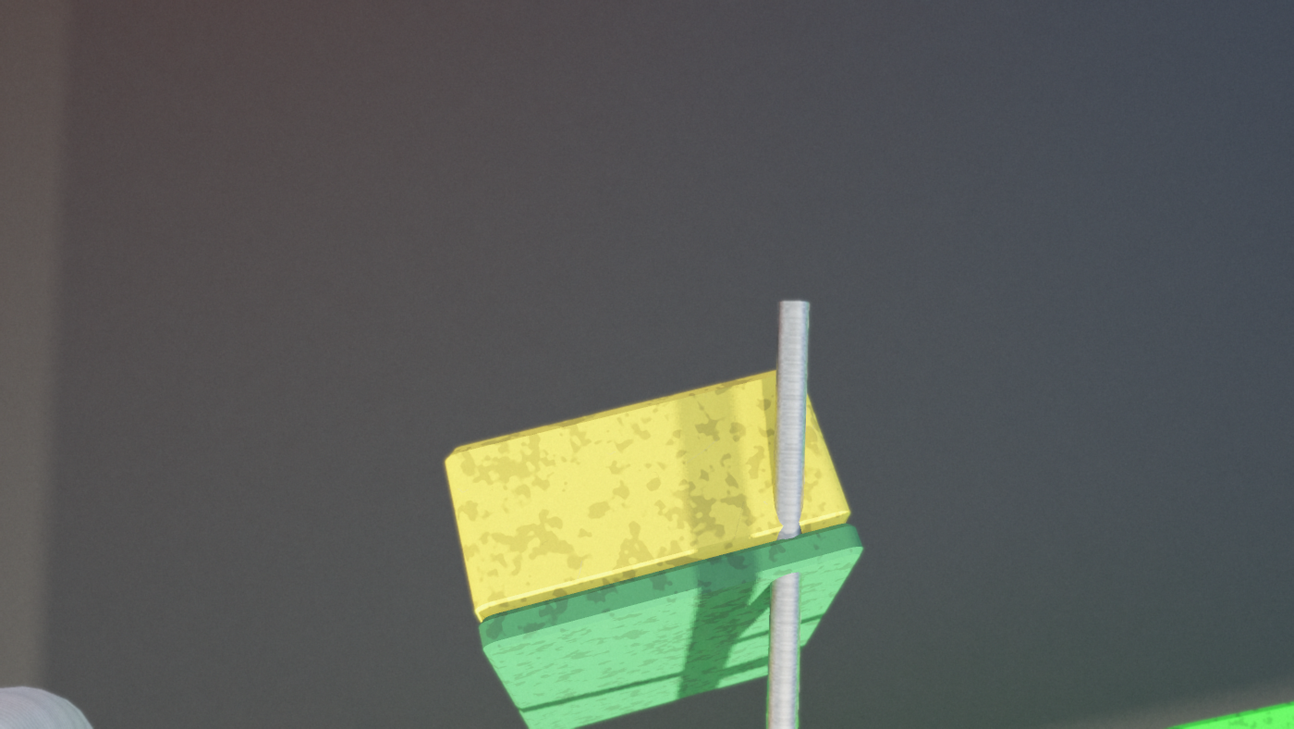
How far does the camera sit from the sponge at (641, 549)? Answer: 20.2 cm
Tell me if point (322, 250) is nearer to the camera than 300 cm. Yes or no? Answer: yes
I'm wondering how far point (322, 250) is from the sponge at (641, 549). Answer: 145.1 cm
